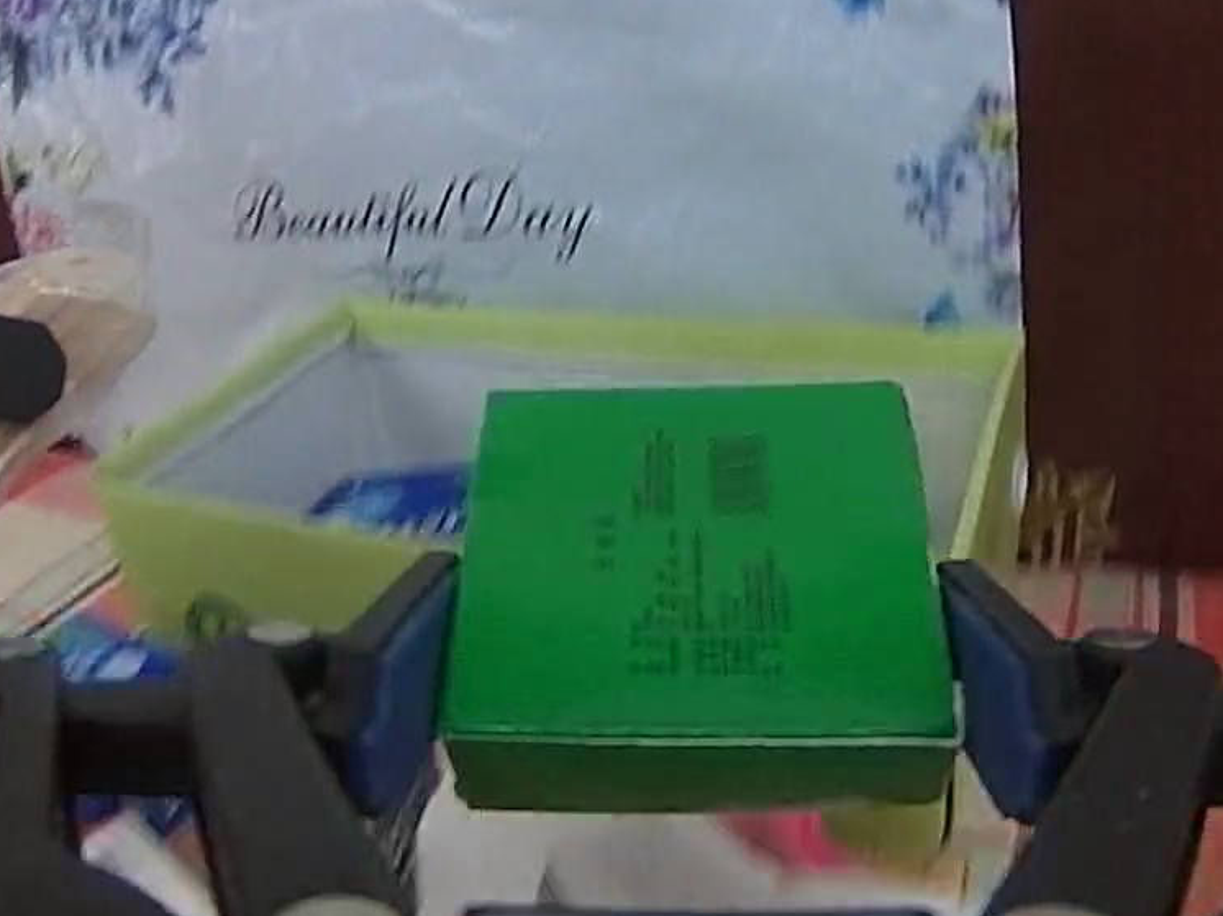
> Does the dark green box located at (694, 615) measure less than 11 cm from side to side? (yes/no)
Yes
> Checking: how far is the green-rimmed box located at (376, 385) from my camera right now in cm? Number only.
49.9
